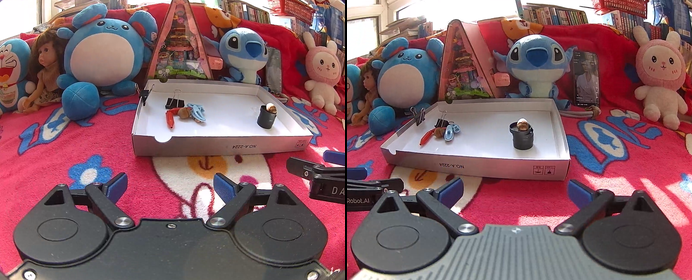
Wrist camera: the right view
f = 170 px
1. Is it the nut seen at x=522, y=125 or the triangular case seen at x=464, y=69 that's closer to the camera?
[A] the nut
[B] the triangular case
A
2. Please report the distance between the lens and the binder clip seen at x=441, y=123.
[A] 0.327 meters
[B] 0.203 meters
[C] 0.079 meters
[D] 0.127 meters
A
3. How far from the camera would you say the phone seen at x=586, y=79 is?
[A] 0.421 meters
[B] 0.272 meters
A
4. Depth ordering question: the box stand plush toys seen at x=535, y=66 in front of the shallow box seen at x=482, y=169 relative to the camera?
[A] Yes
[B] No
B
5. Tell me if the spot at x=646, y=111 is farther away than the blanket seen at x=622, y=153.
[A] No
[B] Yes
B
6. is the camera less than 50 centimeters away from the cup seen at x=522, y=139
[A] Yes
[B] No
A
